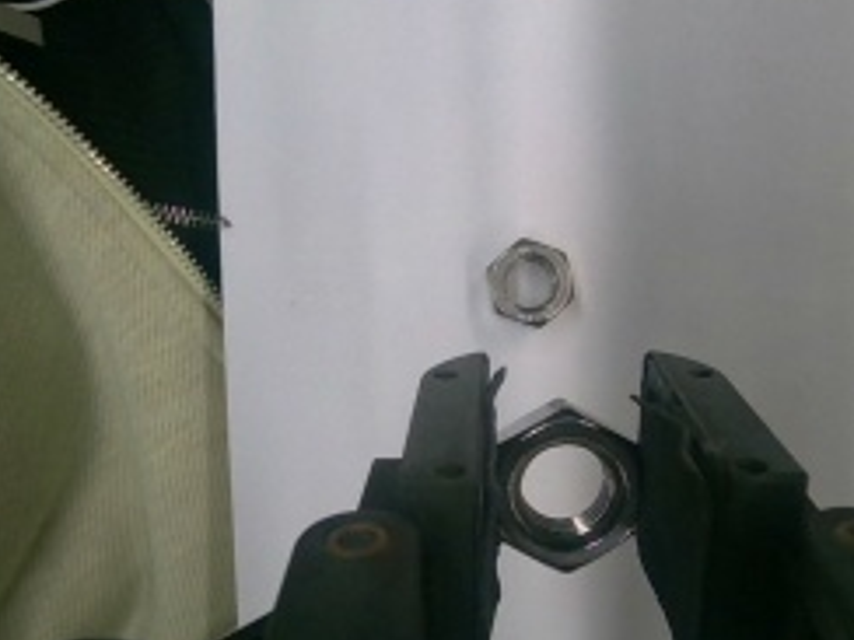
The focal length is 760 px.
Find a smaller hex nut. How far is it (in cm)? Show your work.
Location: (530, 278)
Endpoints: (488, 283), (572, 283)
Apparent size = 572 - 488 = 84 px
Actual size ≈ 2.2 cm
Depth = focal length × actual size / apparent size = 760 × 2.2 / 84 = 19.9 cm
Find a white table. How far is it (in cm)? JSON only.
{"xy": [841, 173], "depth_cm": 20.9}
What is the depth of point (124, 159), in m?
0.230
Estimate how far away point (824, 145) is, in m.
0.209
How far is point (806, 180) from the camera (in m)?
0.209
